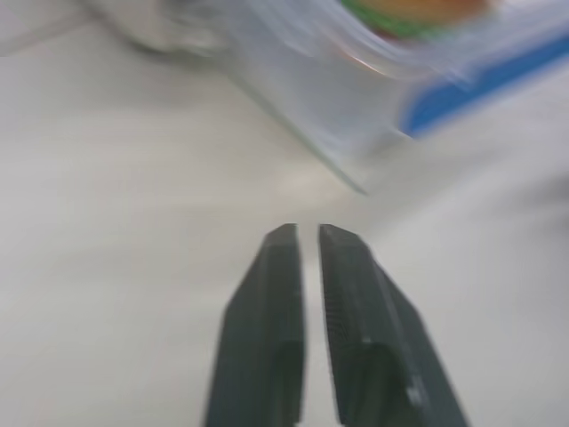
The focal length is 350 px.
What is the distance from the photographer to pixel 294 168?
0.658 ft

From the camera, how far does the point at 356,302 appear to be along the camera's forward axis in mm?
65

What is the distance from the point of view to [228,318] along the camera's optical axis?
6.7cm

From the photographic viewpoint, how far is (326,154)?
0.21 meters

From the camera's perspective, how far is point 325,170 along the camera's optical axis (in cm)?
20.3

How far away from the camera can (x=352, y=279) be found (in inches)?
2.72

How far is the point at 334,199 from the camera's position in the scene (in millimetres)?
195

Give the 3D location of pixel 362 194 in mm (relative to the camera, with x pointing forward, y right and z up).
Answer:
(198, 44, 12)

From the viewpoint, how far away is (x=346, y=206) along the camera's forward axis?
0.635 ft

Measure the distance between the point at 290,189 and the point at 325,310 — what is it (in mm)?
123

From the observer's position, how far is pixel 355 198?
0.20 meters

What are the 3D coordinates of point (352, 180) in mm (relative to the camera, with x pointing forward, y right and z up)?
(202, 39, 20)

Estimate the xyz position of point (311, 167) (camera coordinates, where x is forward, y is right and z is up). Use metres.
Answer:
(0.202, 0.016, 0.027)
